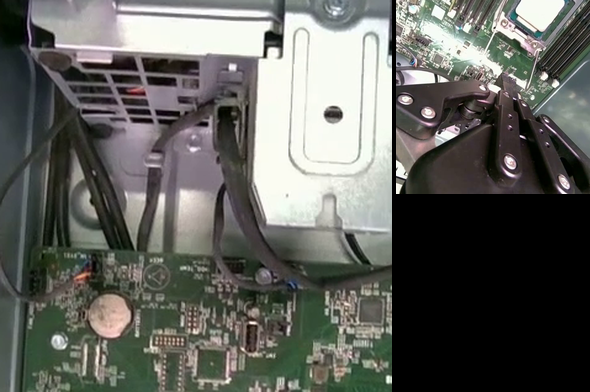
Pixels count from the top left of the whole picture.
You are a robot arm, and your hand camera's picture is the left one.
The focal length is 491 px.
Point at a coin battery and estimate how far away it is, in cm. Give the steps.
Location: (110, 313)
Endpoints: (93, 331), (127, 297)
Apparent size = sqrt((127 - 93)**2 + (331 - 297)**2) = 48 px
Actual size ~ 2.2 cm
Depth = focal length * actual size / apparent size = 491 * 2.2 / 48 = 22.5 cm
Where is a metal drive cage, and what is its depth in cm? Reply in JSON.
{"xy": [332, 94], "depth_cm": 15.2}
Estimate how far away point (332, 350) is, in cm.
23.1
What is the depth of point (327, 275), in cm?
23.0
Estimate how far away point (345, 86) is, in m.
0.152
